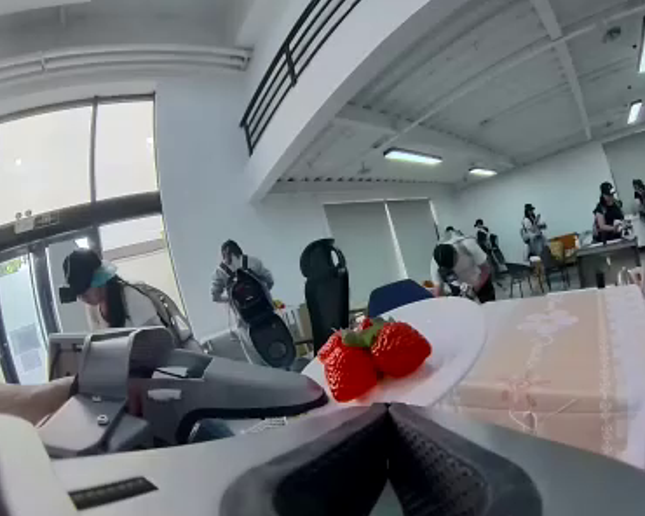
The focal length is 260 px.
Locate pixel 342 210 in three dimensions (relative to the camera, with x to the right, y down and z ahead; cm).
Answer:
(33.8, -85.0, 465.4)

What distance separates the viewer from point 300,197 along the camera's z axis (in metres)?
4.30

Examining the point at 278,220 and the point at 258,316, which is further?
the point at 278,220

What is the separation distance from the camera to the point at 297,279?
401.2 cm

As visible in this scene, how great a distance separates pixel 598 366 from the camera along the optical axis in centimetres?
29.6

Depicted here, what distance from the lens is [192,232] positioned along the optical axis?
3489 millimetres

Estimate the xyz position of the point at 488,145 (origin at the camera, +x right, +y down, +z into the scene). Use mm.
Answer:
(2849, -2082, 3894)

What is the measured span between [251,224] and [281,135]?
1504mm

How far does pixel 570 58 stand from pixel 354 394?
3432 millimetres

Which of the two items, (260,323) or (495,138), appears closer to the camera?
(260,323)

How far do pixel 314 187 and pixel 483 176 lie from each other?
369.0cm

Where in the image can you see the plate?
(440,346)

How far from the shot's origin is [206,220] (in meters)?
3.59

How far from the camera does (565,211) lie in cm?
369.0

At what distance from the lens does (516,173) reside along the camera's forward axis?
4.37 m

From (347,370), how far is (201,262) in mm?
3696

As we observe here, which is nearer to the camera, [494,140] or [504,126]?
[504,126]

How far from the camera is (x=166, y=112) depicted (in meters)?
3.50
